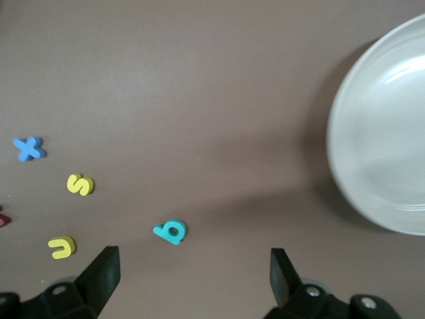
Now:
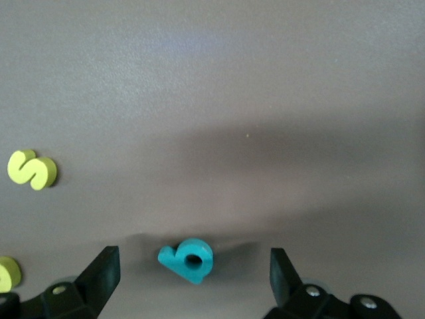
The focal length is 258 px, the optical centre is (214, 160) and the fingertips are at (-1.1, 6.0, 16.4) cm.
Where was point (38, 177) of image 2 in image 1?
[83, 189]
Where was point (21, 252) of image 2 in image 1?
[74, 233]
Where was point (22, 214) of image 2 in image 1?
[75, 210]
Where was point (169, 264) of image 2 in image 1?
[159, 233]
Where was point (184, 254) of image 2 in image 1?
[168, 227]
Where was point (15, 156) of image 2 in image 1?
[71, 177]
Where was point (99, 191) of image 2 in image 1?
[117, 195]
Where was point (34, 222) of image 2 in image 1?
[82, 215]
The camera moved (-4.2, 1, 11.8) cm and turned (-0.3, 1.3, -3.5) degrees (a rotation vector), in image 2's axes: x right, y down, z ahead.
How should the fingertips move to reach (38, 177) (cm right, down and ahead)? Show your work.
In image 1: (83, 189)
Lens distortion: small
Corrected for the turn = (83, 189) rotated by (0.3, -1.3, 3.5) degrees = (74, 180)
Shift in x = 74 - 38 = 36 px
Pixels from centre = 74 - 214 = -140 px
Depth = (focal length · move right - pixels from centre · move ahead) / shift = (258 · (-4.2) - (-140) · 11.8) / 36 = (-1083.6 - (-1652)) / 36 = 568.4 / 36 = 15.8 cm
Right of the camera = (x - centre x) · depth / focal length = (38 - 214) · 15.8 / 258 = -10.8 cm
Down from the camera = (y - centre y) · depth / focal length = (177 - 160) · 15.8 / 258 = 1.0 cm
Offset = (right, down, depth) - fingertips = (-10.8, 1.0, 15.8) - (-1.1, 6.0, 16.4) = (-9.7, -5.0, -0.6) cm
Between the fingers? no
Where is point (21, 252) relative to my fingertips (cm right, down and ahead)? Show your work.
In image 1: (74, 233)
Lens distortion: small
Corrected for the turn = (74, 233) rotated by (0.3, -1.3, 3.5) degrees = (62, 224)
Shift in x = 62 - 21 = 41 px
Pixels from centre = 62 - 214 = -152 px
Depth = (focal length · move right - pixels from centre · move ahead) / shift = (258 · (-4.2) - (-152) · 11.8) / 41 = (-1083.6 - (-1793.6)) / 41 = 710 / 41 = 17.3 cm
Right of the camera ≈ -13.1 cm
Down from the camera ≈ 6.3 cm
Offset = (right, down, depth) - fingertips = (-13.1, 6.3, 17.3) - (-1.1, 6.0, 16.4) = (-12.0, 0.3, 0.9) cm
Between the fingers? no
